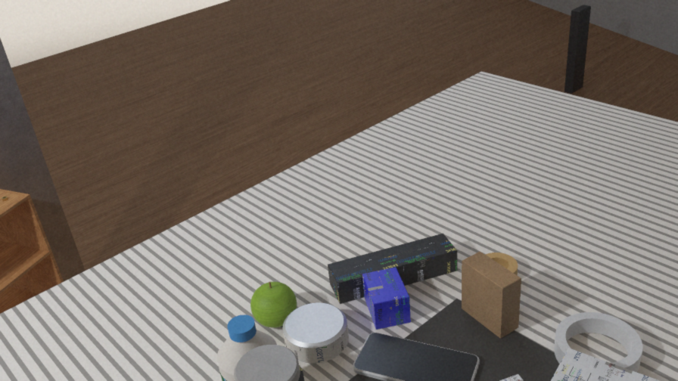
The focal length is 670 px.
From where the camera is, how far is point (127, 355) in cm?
90.7

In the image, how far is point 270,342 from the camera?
751 millimetres

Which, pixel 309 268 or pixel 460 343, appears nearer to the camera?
pixel 460 343

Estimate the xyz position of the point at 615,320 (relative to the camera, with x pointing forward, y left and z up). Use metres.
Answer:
(0.842, -0.348, -0.163)

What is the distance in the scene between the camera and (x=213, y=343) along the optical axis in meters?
0.912

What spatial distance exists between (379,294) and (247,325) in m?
0.228

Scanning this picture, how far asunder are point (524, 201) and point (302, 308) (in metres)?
0.457

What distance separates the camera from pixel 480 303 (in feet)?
2.877

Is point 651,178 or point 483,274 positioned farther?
point 651,178

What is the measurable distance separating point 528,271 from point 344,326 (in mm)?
298

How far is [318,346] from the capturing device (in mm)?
844

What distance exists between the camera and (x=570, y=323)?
2.771 ft

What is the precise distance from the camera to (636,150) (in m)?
1.248

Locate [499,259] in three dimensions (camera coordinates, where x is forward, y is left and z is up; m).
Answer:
(0.985, -0.236, -0.102)

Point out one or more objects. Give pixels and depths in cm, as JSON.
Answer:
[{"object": "box", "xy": [490, 293], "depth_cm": 84.8}, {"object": "can", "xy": [316, 332], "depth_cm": 86.0}]

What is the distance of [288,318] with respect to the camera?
2.915 ft

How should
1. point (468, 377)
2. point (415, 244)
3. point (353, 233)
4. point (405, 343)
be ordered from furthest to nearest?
1. point (353, 233)
2. point (415, 244)
3. point (405, 343)
4. point (468, 377)

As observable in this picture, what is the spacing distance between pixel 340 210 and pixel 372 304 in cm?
30.3
